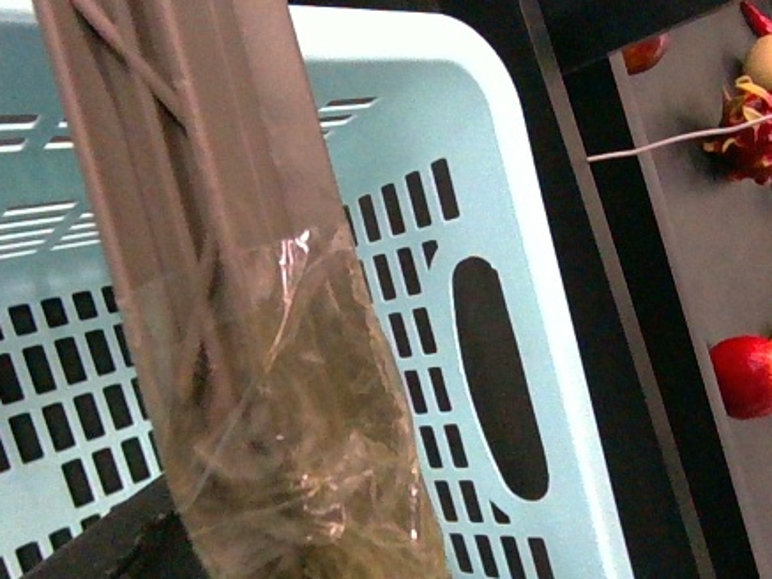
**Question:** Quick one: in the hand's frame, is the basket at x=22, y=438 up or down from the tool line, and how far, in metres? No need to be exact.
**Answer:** 0.13 down

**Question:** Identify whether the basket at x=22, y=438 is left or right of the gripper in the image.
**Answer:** left

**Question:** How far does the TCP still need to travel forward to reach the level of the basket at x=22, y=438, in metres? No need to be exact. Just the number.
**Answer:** 0.17

